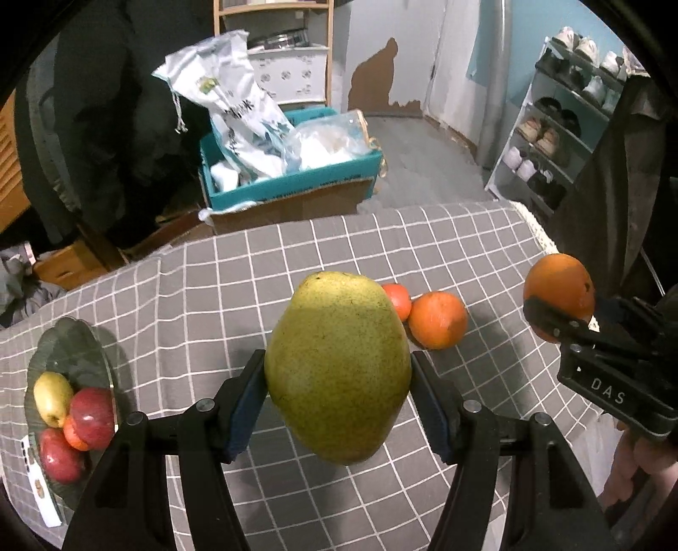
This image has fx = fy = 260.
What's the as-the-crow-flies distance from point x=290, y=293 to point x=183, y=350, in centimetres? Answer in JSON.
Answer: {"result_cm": 13.2}
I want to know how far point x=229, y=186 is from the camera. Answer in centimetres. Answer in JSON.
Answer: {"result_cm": 45.5}
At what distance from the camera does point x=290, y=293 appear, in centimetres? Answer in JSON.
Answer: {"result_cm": 28.6}
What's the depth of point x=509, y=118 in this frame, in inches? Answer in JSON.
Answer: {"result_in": 37.3}
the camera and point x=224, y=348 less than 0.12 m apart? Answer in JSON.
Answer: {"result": false}
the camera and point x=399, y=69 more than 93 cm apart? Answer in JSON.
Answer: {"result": true}
